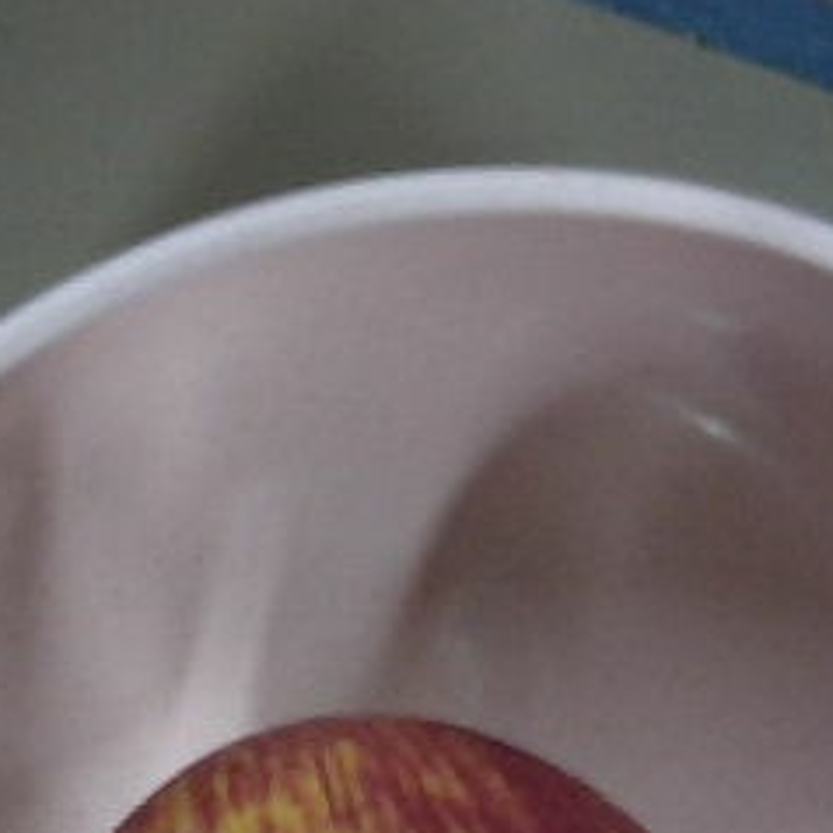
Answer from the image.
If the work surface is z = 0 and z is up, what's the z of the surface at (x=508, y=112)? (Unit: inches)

The surface at (x=508, y=112) is 0.0in above the work surface.

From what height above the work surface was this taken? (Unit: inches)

The camera is 7.5in above the work surface.

